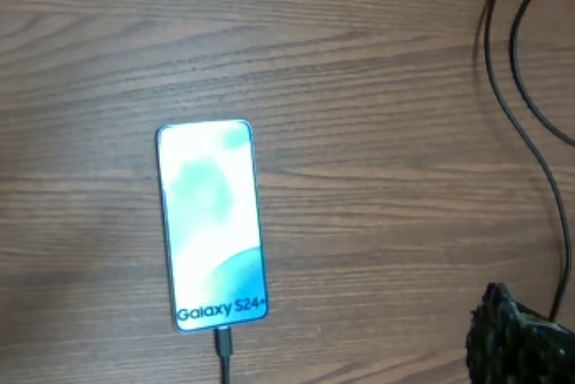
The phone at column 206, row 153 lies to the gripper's left.
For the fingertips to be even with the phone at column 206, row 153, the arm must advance 12 inches.
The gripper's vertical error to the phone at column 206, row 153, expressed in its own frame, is 5 inches down.
